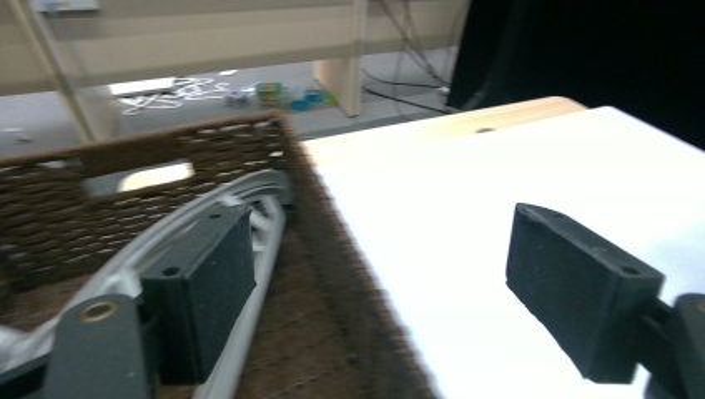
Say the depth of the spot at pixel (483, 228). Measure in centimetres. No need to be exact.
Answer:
40 centimetres.
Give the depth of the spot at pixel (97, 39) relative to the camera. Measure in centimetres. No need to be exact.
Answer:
129 centimetres.
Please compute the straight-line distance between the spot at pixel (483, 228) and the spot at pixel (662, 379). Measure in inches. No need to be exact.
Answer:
14 inches.
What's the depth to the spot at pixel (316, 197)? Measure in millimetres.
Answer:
257 millimetres.
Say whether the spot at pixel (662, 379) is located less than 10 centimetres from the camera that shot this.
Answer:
Yes.
